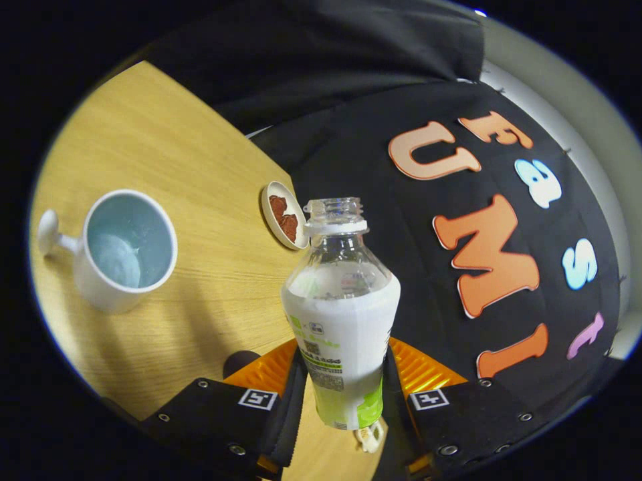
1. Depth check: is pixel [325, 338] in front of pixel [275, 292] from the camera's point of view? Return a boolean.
True
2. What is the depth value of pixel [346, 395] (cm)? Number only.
10.1
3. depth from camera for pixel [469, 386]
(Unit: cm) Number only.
5.5
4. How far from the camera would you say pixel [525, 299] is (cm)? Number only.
39.3
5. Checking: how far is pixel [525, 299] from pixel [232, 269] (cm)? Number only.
73.7
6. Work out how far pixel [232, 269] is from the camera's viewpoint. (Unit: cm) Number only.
33.7
